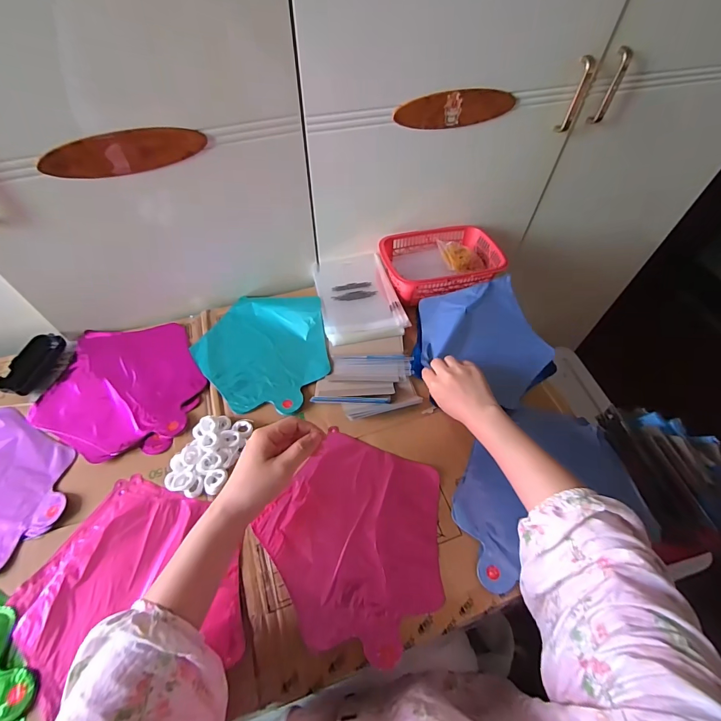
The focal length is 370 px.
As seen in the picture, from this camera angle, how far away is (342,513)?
493 millimetres

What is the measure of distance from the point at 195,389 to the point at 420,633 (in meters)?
0.45

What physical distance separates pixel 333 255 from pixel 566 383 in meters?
0.85

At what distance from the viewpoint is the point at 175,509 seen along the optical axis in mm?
486

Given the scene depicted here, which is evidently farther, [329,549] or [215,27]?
[215,27]

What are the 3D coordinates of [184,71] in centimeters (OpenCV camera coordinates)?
(-41.4, -67.9, 88.1)

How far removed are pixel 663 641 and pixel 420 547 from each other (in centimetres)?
24.6

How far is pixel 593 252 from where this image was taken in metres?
1.20

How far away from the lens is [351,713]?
15.88 inches

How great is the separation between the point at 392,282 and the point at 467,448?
0.33 m

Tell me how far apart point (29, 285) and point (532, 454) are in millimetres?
759

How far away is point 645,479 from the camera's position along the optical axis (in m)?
0.66

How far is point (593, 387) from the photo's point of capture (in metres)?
1.12

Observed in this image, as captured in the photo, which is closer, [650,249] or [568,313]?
[650,249]

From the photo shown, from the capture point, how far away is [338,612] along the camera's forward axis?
431 mm

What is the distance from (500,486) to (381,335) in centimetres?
29.7

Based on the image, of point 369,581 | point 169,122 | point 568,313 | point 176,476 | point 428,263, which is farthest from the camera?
point 568,313

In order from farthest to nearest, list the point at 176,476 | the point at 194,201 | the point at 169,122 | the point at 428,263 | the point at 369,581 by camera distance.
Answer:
the point at 169,122, the point at 428,263, the point at 194,201, the point at 176,476, the point at 369,581

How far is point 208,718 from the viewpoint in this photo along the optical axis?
13.10 inches

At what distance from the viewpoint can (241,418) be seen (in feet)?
1.83

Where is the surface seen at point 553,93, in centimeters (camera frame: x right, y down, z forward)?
(31.7, -44.0, 61.7)

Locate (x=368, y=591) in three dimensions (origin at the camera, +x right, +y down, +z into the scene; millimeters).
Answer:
(10, 273, 442)

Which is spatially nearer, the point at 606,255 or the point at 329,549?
the point at 329,549
